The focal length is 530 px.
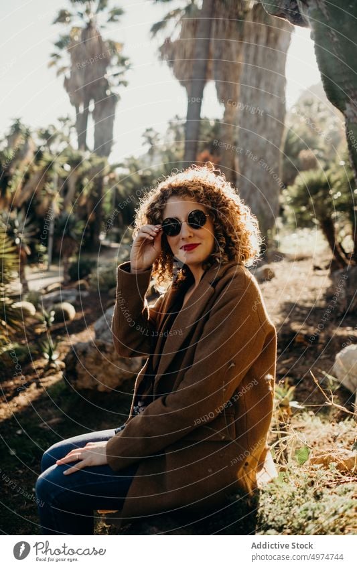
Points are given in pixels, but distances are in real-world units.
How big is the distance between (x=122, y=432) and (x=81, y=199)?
61.6 ft

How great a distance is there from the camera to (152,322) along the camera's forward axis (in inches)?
118

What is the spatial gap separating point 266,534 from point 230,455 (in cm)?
50

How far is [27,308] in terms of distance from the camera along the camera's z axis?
9336 mm

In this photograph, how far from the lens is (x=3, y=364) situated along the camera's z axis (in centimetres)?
705

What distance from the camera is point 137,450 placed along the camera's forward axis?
2354mm

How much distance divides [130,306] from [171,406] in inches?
27.6

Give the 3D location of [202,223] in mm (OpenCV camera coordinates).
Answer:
(121, -303, 2670)

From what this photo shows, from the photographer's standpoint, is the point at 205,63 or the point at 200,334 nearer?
the point at 200,334

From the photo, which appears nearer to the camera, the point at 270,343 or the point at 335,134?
the point at 270,343

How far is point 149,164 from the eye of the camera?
37.2m

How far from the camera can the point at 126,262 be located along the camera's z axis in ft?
9.66

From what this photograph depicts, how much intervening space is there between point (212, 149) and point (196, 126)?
8.48m

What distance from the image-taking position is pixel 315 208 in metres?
9.62

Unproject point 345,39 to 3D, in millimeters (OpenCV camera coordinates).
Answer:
(992, -1449, 3148)

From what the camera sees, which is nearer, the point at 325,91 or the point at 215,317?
the point at 215,317

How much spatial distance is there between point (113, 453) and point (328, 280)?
7061 mm

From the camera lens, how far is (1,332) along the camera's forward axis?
21.6ft

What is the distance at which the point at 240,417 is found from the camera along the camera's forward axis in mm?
2469

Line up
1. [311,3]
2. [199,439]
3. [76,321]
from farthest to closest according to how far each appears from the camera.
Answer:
1. [76,321]
2. [311,3]
3. [199,439]

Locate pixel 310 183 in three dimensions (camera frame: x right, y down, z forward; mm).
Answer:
(2503, -1906, 10078)

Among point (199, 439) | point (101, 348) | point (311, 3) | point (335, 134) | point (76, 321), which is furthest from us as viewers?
point (335, 134)

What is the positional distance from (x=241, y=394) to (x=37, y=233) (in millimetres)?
16216
